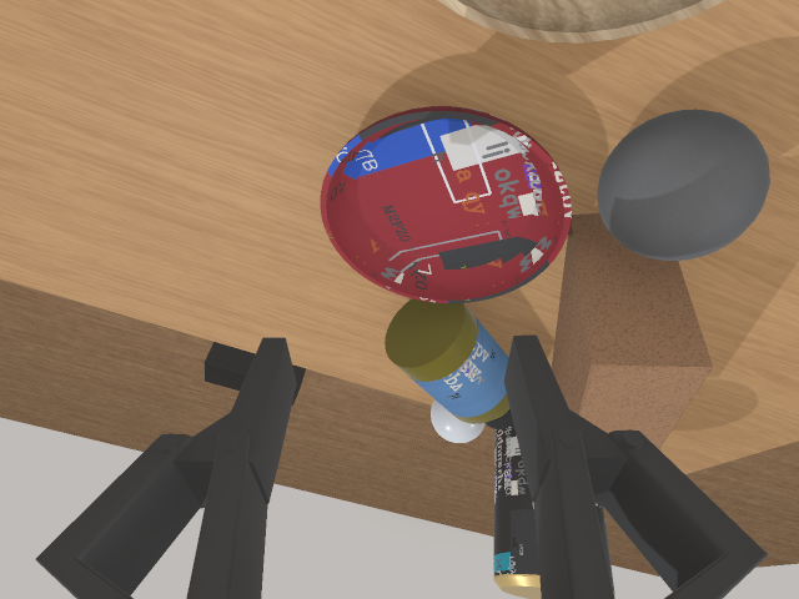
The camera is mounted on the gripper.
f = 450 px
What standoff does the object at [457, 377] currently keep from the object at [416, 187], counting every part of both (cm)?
0.6 centimetres
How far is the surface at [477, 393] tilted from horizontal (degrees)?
30 degrees
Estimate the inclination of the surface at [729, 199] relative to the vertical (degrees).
55 degrees
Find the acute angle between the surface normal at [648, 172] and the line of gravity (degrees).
62 degrees
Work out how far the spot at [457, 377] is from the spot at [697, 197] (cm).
13.3 centimetres
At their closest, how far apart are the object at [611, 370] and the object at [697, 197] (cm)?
0.6 centimetres
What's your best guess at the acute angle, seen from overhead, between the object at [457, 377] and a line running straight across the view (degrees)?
56 degrees
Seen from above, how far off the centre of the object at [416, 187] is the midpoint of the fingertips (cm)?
0.8 centimetres
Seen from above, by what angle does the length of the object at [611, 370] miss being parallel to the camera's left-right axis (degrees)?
79 degrees
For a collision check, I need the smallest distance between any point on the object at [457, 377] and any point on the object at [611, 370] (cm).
1.8 centimetres
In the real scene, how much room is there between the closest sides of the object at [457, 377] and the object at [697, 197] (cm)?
8.0 centimetres
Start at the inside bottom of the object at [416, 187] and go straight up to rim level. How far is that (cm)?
1.6 centimetres
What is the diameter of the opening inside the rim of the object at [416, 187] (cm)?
9.6 centimetres
